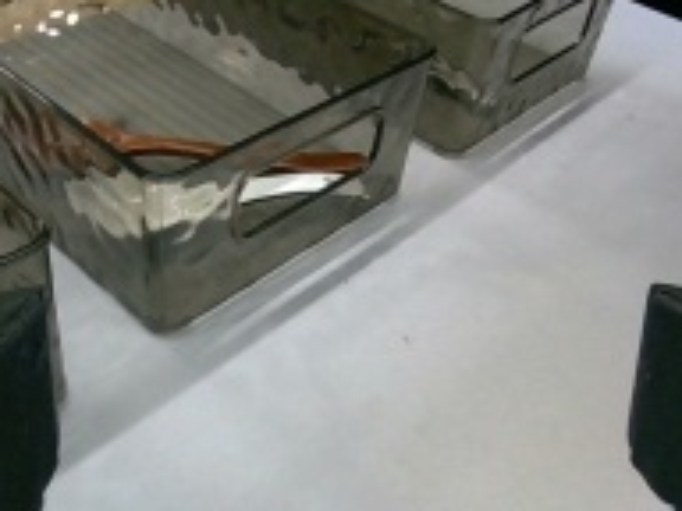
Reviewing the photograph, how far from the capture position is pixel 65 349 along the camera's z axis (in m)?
0.284

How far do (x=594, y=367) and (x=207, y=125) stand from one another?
0.221 metres

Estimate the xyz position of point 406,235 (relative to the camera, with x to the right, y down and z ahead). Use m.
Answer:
(0.029, -0.009, 0.358)

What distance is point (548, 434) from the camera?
28.4 cm

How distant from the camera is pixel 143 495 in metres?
0.244

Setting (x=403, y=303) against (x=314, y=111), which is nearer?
(x=314, y=111)

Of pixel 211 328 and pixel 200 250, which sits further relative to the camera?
pixel 211 328

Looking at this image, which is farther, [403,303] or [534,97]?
[534,97]

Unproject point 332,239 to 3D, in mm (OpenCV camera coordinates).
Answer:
(-5, -7, 347)

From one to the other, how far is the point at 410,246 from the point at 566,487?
0.418 feet

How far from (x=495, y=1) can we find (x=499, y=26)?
0.559 feet

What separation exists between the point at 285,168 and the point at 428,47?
0.261 feet

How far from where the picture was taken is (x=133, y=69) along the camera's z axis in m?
0.433

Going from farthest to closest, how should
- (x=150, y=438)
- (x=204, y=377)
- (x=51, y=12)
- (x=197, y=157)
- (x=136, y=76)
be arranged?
(x=51, y=12) > (x=136, y=76) > (x=197, y=157) > (x=204, y=377) > (x=150, y=438)

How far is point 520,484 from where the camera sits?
267 mm

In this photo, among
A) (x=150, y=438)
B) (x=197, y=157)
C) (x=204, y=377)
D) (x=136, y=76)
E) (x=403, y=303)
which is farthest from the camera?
(x=136, y=76)

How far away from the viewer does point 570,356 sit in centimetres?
31.5

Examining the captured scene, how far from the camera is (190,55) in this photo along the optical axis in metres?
0.447

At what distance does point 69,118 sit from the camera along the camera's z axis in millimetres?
262

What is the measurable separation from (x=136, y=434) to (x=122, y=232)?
71 millimetres

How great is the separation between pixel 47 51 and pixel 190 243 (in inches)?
9.09

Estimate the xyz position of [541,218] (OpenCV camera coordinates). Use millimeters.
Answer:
(96, -18, 380)

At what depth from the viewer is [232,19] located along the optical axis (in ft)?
1.345
